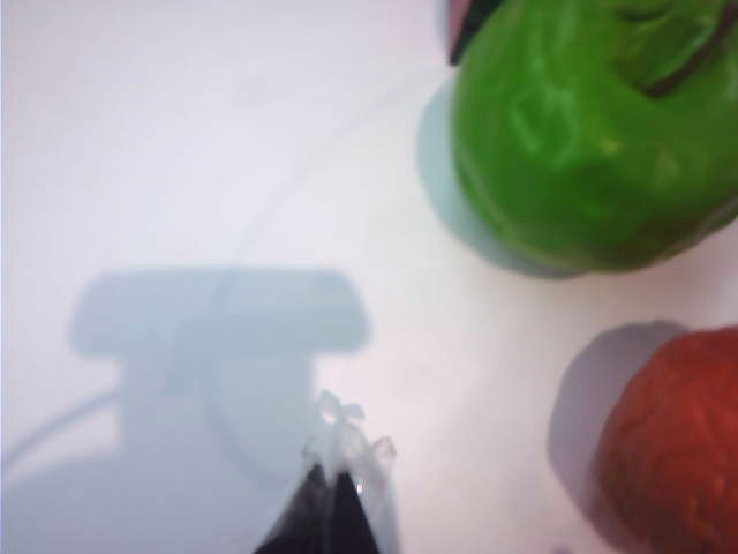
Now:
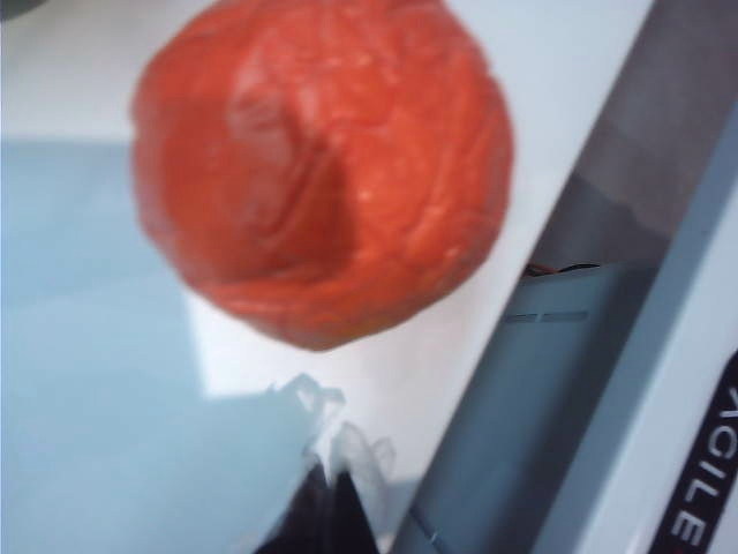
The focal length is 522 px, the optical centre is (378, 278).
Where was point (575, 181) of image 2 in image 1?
out of view
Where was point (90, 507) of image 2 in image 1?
out of view
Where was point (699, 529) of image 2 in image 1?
out of view
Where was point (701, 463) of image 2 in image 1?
out of view
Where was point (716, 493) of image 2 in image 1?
out of view
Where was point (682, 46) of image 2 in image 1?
out of view
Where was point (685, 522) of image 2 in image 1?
out of view
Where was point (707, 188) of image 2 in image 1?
out of view
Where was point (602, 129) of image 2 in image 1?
out of view
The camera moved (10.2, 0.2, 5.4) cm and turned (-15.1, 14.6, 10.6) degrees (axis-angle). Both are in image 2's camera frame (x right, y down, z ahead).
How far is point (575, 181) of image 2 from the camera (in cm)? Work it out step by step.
Same point in image 1: out of view, so can't triangulate
Depth ≈ 104.9 cm
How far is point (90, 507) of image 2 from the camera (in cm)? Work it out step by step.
Same point in image 1: out of view, so can't triangulate
Depth ≈ 12.6 cm
